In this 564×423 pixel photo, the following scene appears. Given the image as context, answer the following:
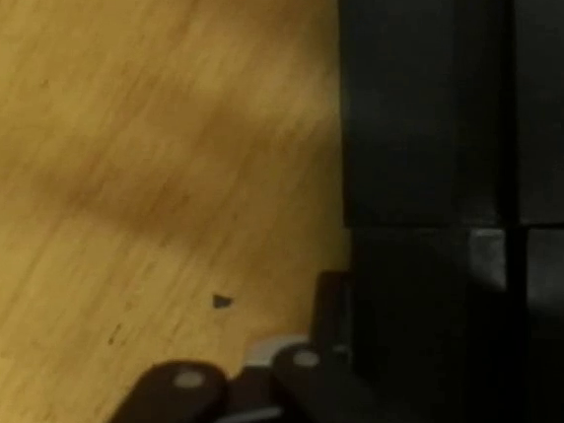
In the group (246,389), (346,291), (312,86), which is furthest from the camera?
(312,86)

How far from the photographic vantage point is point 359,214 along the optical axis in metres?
0.160

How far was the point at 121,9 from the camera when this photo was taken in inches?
6.89

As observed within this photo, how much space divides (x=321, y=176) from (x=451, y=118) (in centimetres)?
3.3

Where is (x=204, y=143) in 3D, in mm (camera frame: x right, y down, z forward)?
(-18, -16, 173)

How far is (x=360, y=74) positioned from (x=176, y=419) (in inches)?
3.47

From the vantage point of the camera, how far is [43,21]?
17.7 cm

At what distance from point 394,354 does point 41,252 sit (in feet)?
0.282

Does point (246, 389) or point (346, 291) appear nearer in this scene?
point (246, 389)

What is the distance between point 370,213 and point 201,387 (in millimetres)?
63

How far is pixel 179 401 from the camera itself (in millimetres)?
109

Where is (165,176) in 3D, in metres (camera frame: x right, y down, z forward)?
(-0.027, -0.008, 0.174)

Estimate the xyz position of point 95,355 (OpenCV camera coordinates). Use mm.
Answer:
(-43, 34, 176)

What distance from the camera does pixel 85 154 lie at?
176 millimetres

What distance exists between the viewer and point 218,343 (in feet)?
0.568

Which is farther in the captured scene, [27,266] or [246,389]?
[27,266]

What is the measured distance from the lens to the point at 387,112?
160 mm

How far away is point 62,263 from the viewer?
17.6 centimetres

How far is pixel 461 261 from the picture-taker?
15.5 cm

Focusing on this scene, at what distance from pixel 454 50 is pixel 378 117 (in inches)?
0.88

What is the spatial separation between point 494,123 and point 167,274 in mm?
84

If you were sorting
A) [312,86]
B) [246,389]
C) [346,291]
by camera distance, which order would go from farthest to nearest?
[312,86] → [346,291] → [246,389]

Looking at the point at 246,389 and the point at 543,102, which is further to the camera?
the point at 543,102
